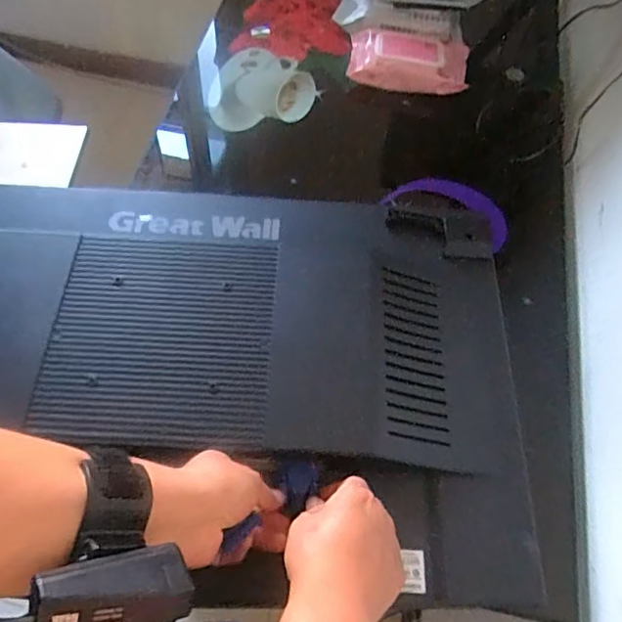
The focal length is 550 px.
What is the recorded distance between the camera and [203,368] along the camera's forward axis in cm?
48.3

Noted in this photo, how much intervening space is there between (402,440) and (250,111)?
509 millimetres

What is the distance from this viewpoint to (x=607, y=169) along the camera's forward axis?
61.3 centimetres

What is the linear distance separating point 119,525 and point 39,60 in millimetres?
1881

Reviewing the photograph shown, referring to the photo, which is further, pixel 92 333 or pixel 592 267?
pixel 592 267

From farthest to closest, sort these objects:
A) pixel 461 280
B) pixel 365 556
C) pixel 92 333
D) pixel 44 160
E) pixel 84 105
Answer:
pixel 84 105 > pixel 44 160 > pixel 461 280 > pixel 92 333 > pixel 365 556

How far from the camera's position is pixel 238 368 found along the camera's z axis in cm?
48.1

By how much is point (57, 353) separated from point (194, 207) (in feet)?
0.740

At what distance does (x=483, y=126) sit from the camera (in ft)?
2.500

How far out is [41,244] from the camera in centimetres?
52.5

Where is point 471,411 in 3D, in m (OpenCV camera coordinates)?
(0.142, 0.089, 0.487)

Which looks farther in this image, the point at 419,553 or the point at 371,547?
the point at 419,553

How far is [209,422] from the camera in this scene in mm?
455

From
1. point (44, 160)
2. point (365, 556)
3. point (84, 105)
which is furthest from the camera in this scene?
point (84, 105)

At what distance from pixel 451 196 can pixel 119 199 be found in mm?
379

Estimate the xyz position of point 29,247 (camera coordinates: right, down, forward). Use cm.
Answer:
(-26.7, -6.0, 52.2)

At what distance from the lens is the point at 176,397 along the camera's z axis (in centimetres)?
46.7

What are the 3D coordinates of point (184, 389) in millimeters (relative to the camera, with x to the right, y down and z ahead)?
(-109, 67, 471)

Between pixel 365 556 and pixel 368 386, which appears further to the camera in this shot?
pixel 368 386

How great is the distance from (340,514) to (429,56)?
624 mm

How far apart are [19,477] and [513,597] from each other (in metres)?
0.365

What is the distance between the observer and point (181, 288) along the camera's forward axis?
1.682ft

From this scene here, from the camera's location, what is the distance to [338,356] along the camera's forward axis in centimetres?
48.2
